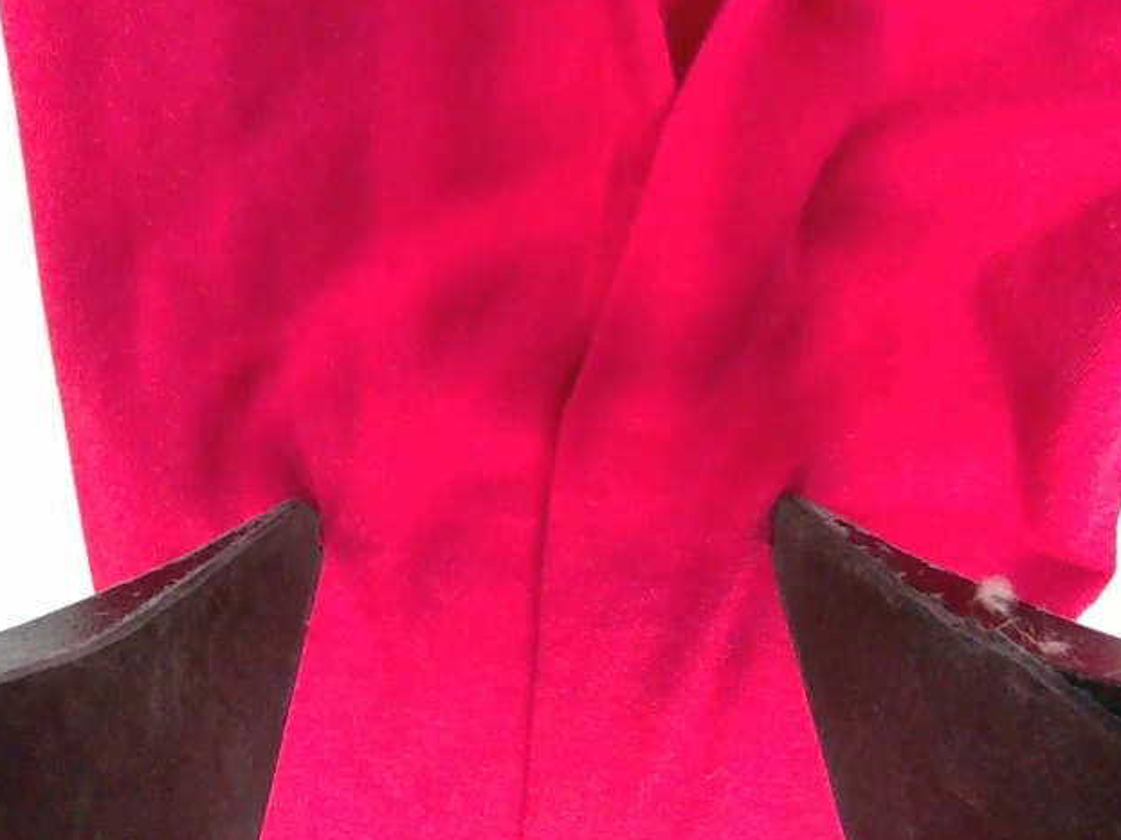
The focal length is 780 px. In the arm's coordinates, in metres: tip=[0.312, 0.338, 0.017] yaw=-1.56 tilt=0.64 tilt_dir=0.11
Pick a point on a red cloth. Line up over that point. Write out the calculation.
Red cloth: at (532, 274)
Going straight down, the gripper lands at: (544, 519)
Gap right in the picture ≈ -0.001 m
Gap up in the picture ≈ 0.047 m
Picture right, in the arm's axes = (cos(yaw), sin(yaw)) = (cos(-1.56), sin(-1.56)) = (0.011, -1.000)
Picture up, in the arm's axes = (-sin(yaw), cos(yaw)) = (1.000, 0.011)
Move = gap right × picture right + gap up × picture up = -0.001 × (0.011, -1.000) + 0.047 × (1.000, 0.011) = (0.047, 0.002) m
Target = tip + move = (0.312, 0.338) + (0.047, 0.002) = (0.359, 0.340) m
Distance to move = √(0.047² + 0.002²) = 0.047 m
Lined up to begin with (within 0.02 m)? 0.047 ≥ 0.02, so no
